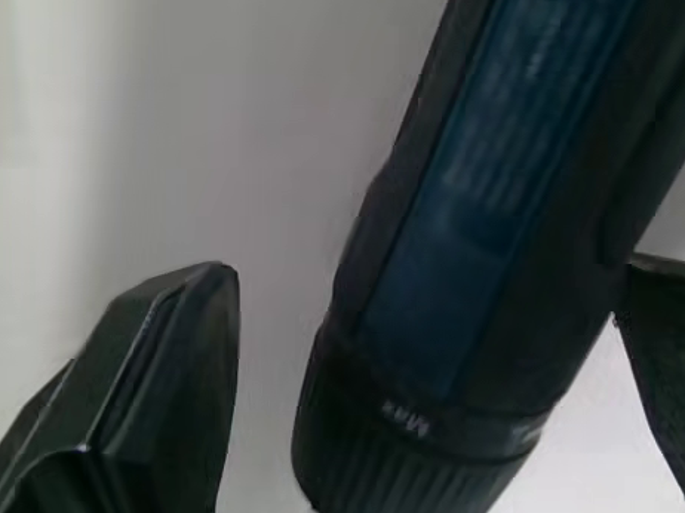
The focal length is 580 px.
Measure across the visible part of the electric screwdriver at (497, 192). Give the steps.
Physical size ≈ 3.4 cm
Opposite edges: (396, 139), (626, 260)
Apparent size = sqrt((626 - 396)^2 + (260 - 139)^2) = 260 px
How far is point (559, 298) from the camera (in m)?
0.07
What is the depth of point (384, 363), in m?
0.08
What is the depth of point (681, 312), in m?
0.08
